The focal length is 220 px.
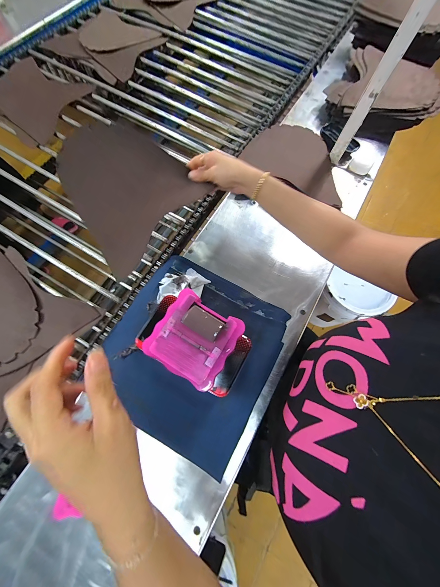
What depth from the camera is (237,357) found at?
1.088 feet

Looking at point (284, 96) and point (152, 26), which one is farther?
point (152, 26)

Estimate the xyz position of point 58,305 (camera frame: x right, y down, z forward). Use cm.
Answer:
(-33.0, 2.4, 45.2)

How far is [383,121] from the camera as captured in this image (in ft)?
1.972

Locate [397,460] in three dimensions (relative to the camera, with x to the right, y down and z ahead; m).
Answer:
(0.125, 0.117, 0.156)

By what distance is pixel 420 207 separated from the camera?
58.57 inches

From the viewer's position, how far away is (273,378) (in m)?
0.410

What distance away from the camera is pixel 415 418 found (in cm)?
16.1

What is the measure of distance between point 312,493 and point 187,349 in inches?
7.45

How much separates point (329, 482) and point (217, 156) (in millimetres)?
467

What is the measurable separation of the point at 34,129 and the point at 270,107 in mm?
674

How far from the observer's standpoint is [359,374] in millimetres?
214

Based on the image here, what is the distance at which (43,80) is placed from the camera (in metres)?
0.677

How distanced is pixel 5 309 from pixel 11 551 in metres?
0.385

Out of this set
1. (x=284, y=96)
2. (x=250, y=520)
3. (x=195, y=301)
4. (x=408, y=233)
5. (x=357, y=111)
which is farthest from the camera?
(x=408, y=233)

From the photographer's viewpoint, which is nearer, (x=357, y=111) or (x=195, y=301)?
(x=195, y=301)

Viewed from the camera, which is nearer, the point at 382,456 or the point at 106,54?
the point at 382,456

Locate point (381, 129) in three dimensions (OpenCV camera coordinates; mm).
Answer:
(454, -459, 622)

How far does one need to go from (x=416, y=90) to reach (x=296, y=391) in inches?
35.26

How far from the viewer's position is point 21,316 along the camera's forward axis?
0.439 metres

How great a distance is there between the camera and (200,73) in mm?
705

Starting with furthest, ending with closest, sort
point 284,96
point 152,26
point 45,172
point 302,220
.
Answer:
point 152,26 → point 284,96 → point 45,172 → point 302,220

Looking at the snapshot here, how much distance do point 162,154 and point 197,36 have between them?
0.749 metres
